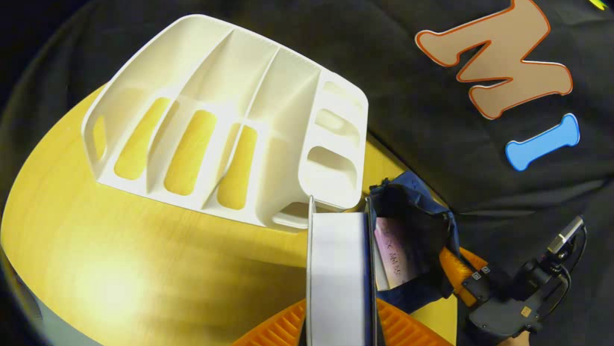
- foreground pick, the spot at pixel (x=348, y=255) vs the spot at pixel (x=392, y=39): The spot at pixel (x=348, y=255)
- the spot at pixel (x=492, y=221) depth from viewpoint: 71.9 cm
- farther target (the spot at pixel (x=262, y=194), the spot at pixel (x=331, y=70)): The spot at pixel (x=331, y=70)
